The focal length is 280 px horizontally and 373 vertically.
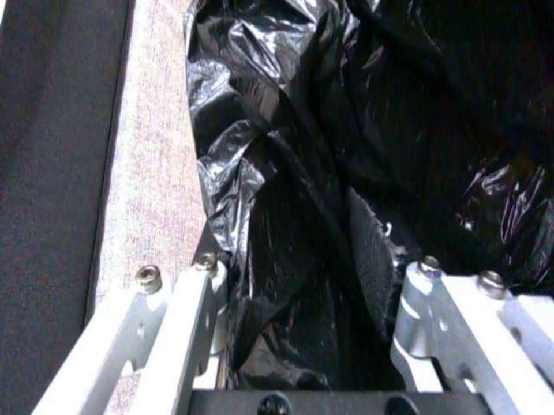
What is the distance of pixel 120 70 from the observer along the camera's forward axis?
0.921ft

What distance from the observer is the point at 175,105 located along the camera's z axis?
1.060 feet

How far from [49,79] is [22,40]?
0.025 metres

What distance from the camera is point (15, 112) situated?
208 mm

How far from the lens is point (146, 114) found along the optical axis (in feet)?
0.965

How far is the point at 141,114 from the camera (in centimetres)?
28.9

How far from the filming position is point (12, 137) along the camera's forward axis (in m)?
0.206

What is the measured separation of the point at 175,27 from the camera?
346 millimetres

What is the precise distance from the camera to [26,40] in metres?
0.218

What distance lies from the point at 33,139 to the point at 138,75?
11.1 centimetres

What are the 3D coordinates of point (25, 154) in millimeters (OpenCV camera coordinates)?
(-191, -30, 211)

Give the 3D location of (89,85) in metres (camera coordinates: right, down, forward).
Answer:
(-0.171, -0.084, 0.255)

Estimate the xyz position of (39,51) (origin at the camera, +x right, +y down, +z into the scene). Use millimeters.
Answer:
(-192, -95, 225)

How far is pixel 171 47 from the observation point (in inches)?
13.16
